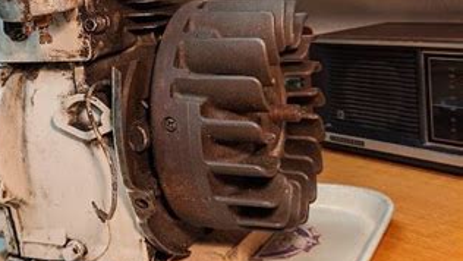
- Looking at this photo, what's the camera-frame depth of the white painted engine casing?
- 806mm
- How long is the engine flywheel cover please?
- 179mm
